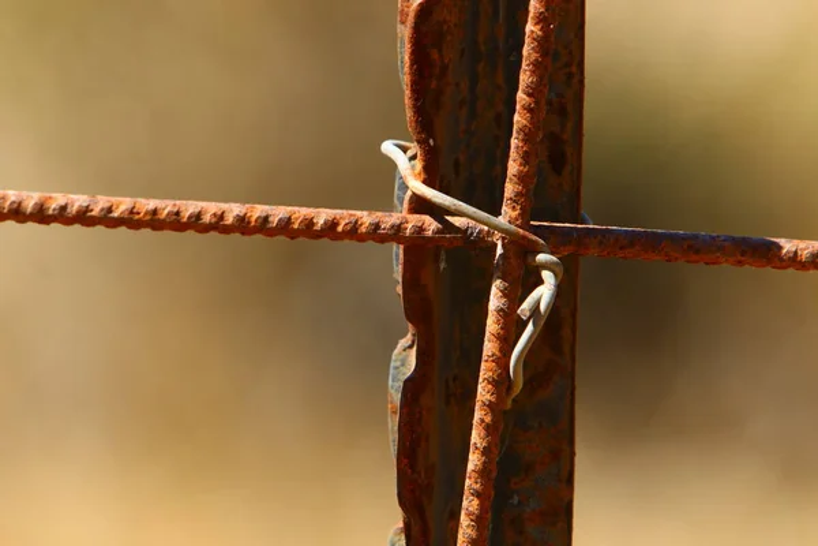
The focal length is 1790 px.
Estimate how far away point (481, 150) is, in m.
0.398
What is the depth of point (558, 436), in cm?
41.1
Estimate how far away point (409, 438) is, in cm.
39.4
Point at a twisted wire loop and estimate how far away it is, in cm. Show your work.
Pixel: (498, 225)
Endpoints: (400, 141), (541, 326)
Size in pixels = sqrt((541 - 400)^2 + (326 - 141)^2) = 233 px
Physical size: about 4.8 cm
Depth = focal length * physical size / size in pixels = 1790 * 4.8 / 233 = 36.9 cm
